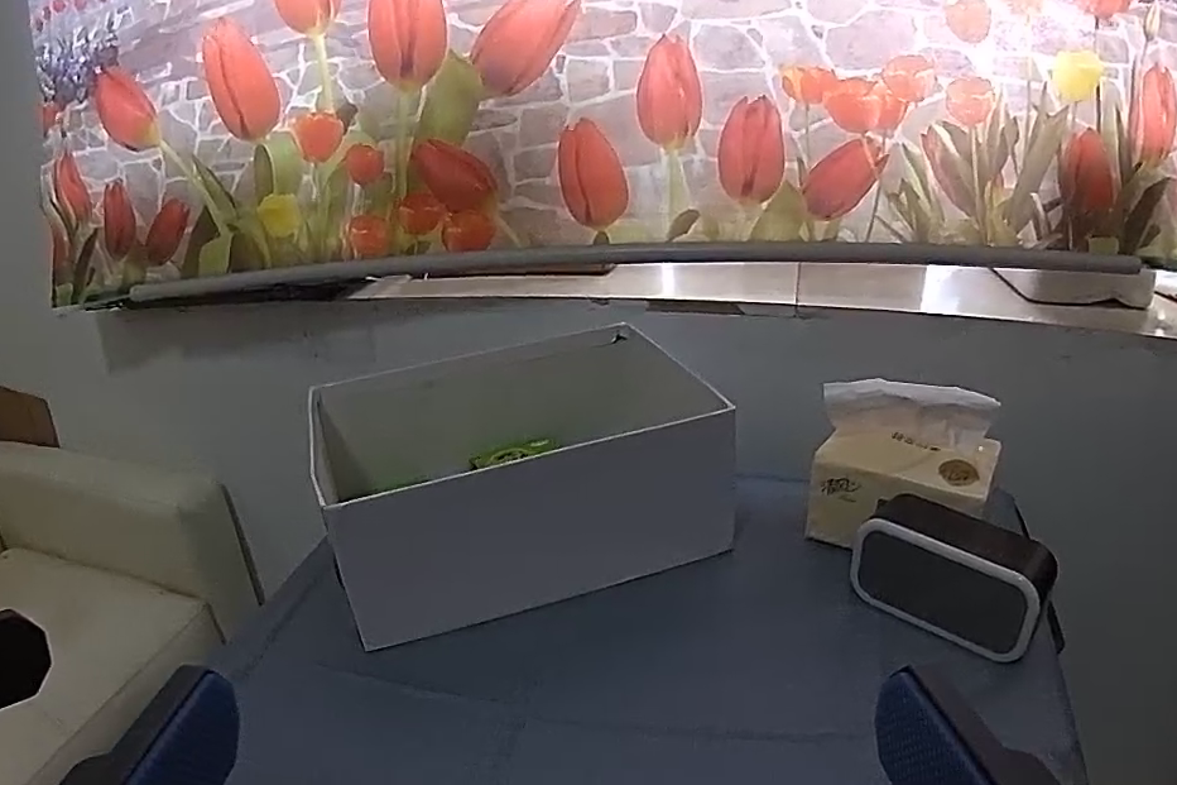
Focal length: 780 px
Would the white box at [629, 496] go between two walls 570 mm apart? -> yes
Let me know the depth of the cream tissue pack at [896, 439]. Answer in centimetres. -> 52.8 cm
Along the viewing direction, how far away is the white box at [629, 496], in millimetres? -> 522 mm
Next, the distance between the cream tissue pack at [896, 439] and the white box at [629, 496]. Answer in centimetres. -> 20.3 cm
